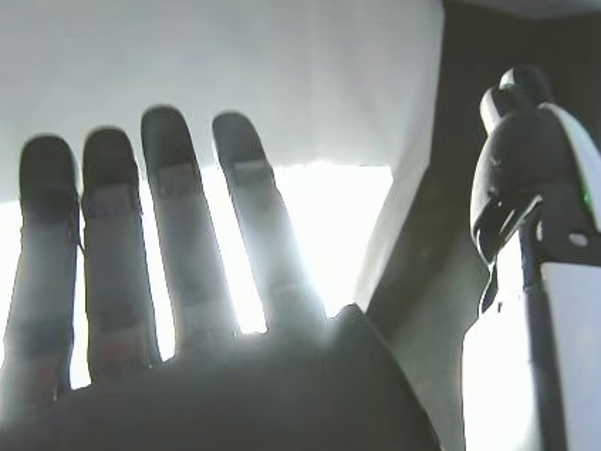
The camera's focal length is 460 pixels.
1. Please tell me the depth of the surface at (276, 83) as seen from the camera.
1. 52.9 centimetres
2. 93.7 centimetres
1.
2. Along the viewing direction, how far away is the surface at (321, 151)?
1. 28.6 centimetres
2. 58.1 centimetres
2.
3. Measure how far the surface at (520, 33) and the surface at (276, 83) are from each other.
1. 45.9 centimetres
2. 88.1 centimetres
1.
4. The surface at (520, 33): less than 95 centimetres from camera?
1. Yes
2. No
1.
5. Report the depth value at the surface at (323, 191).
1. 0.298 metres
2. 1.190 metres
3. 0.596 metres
3.
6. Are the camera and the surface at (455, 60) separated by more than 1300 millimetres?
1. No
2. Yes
1.
